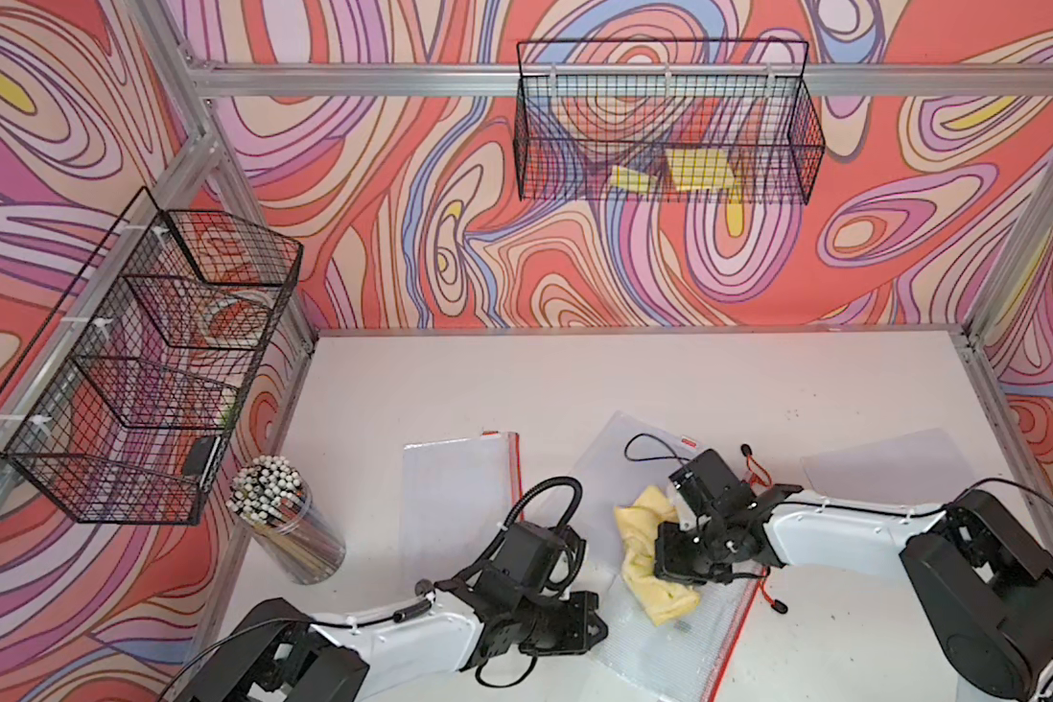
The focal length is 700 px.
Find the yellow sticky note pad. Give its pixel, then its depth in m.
(692, 167), 0.915 m
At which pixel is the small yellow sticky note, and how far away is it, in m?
(629, 178), 0.839 m
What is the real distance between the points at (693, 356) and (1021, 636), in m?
0.818
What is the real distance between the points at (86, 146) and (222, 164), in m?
0.224
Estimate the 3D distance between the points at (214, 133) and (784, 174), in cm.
76.6
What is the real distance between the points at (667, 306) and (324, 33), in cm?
65.5
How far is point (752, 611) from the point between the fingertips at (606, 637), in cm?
19.3
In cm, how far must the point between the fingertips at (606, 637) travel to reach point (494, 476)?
29.6
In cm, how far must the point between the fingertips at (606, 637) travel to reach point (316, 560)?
38.7
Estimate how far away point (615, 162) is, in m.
1.032
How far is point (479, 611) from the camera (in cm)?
64.8
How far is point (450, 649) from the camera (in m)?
0.612
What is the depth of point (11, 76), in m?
0.659
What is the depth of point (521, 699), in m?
0.847
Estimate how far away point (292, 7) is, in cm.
86.0
